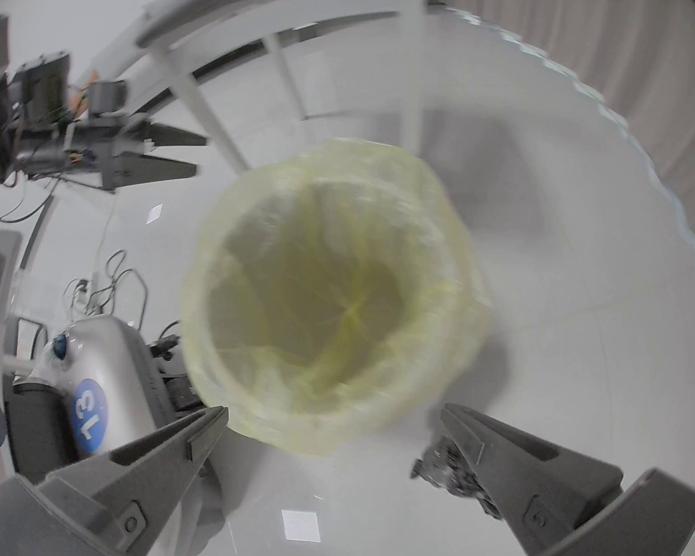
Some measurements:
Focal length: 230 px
Camera-wise, the spot at pixel (422, 253) or the spot at pixel (316, 443), which is closer?
the spot at pixel (316, 443)
What's the camera depth reading for the spot at pixel (242, 389)?
158 mm
Estimate the distance that separates the spot at pixel (242, 389) and the spot at pixel (324, 425).
70 mm
Taking the spot at pixel (324, 425) as the reference, how far behind it is the spot at pixel (416, 179) in depth?
38 mm
the depth at the spot at pixel (142, 404)?
195 mm
